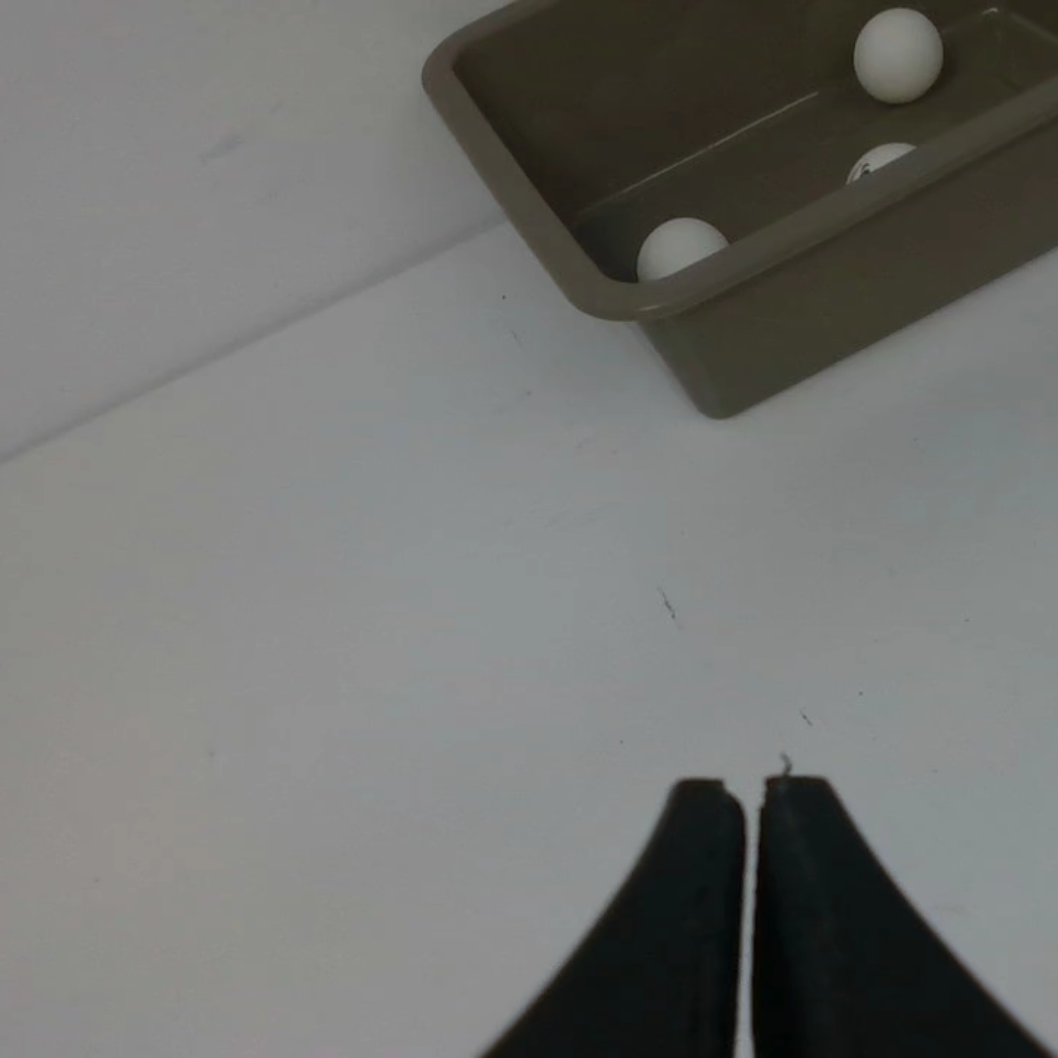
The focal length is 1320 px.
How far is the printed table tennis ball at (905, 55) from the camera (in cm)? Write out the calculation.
Real size ~ 3.9 cm
Edge pixels: (854, 55), (942, 55)
Apparent size = 942 - 854 = 88 px
Distance from the camera = focal length * real size / apparent size = 1320 * 3.9 / 88 = 58.5 cm
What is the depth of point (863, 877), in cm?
9.6
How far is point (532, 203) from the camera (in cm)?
46.8
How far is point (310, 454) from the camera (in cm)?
55.2
